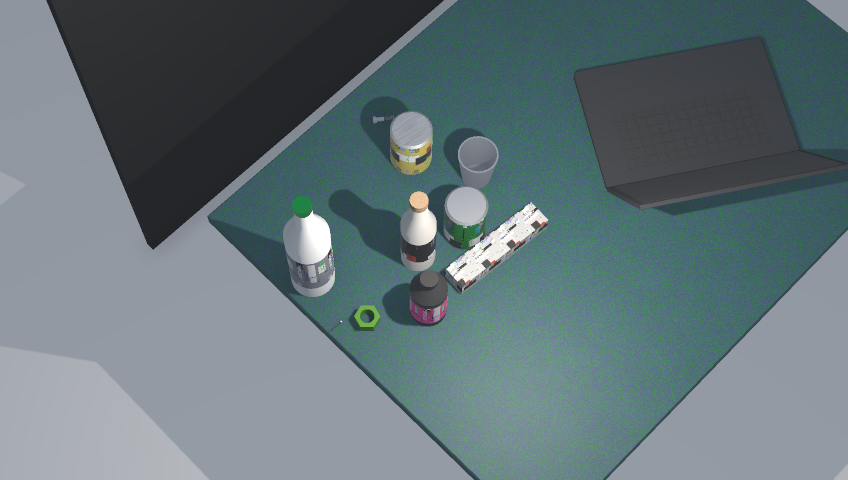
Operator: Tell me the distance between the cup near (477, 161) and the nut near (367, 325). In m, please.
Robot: My estimate is 0.37 m.
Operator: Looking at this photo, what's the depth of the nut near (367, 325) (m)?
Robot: It's roughly 2.50 m from the lens.
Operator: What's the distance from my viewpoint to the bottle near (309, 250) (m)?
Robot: Approximately 2.37 m.
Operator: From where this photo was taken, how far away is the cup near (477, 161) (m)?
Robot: It's roughly 2.63 m from the lens.
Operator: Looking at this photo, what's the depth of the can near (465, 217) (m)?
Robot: About 2.49 m.
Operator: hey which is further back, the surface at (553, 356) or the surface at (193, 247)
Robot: I think the surface at (193, 247).
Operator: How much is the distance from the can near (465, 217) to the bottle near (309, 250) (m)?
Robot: approx 0.28 m
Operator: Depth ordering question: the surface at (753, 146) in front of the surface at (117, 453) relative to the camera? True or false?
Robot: True.
